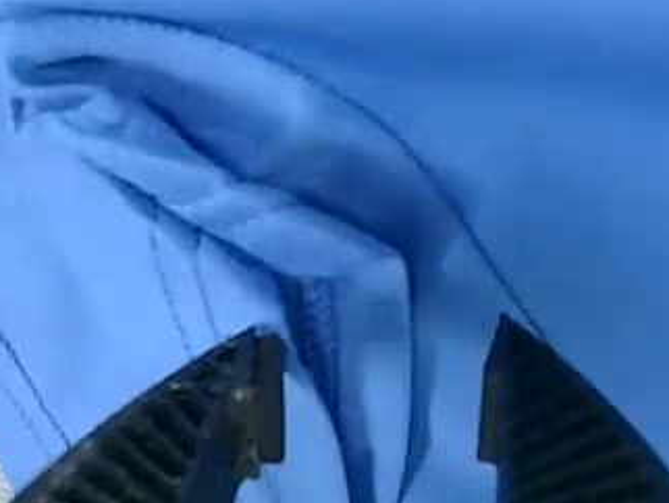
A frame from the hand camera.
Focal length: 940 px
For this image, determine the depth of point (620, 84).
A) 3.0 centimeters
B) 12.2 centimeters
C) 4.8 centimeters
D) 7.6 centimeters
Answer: B
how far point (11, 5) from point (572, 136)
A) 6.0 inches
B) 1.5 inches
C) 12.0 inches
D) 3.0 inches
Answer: D
